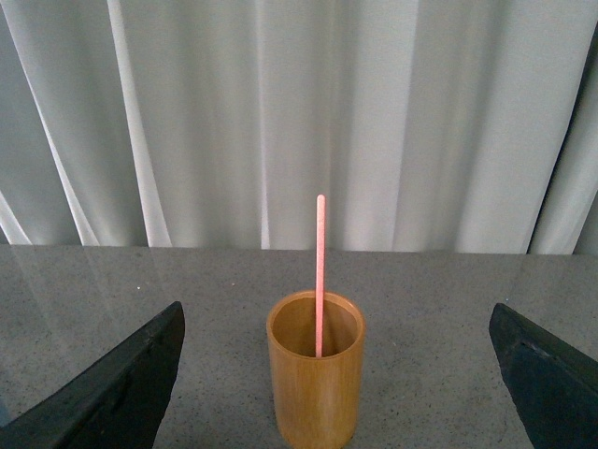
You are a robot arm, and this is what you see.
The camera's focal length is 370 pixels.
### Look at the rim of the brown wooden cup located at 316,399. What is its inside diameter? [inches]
approximately 3.0 inches

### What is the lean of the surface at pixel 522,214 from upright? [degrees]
approximately 2°

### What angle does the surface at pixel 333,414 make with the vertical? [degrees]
approximately 1°

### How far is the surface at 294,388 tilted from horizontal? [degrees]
approximately 89°

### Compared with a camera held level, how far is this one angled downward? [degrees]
approximately 29°

